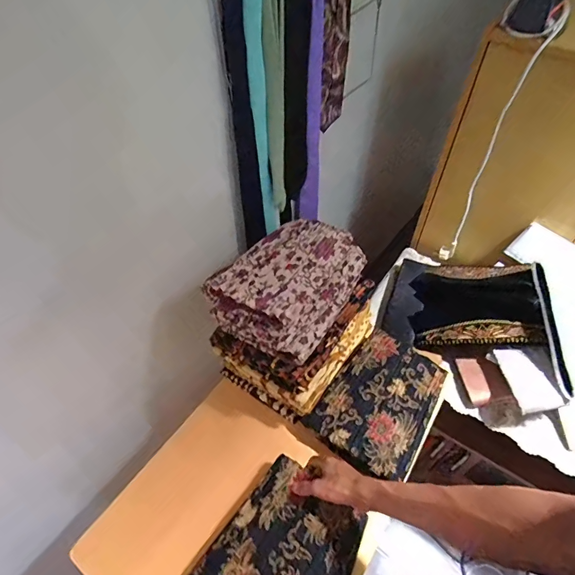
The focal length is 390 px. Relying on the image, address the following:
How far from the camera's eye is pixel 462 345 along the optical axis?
0.88m

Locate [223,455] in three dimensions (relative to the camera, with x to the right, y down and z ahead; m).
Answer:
(-0.121, 0.318, 0.735)

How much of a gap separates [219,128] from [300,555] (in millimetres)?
673

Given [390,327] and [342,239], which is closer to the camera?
[342,239]

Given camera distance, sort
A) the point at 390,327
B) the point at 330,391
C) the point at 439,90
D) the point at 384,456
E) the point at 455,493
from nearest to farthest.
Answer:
the point at 455,493 → the point at 384,456 → the point at 330,391 → the point at 439,90 → the point at 390,327

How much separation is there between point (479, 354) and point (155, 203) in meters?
0.75

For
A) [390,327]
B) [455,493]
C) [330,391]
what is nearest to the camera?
[455,493]

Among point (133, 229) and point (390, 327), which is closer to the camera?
point (133, 229)

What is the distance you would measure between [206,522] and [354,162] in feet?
3.51

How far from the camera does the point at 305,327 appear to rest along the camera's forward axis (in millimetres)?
627

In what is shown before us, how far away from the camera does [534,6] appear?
673 mm

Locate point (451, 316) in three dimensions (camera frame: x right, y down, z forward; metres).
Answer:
(0.387, 0.069, 0.920)

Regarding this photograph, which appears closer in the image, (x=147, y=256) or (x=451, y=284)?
(x=147, y=256)

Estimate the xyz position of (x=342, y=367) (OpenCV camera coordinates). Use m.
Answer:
(0.109, 0.159, 0.769)

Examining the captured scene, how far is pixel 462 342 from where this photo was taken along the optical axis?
0.87m

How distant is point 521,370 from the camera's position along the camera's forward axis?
0.80 m

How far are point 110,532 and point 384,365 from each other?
555mm

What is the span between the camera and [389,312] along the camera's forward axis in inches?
39.57

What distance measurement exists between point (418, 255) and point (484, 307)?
289 millimetres

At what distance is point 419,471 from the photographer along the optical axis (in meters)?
1.12

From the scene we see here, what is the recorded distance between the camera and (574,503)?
0.36 meters

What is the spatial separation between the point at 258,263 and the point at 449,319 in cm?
51.8

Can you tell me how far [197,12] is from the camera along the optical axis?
52.7 cm
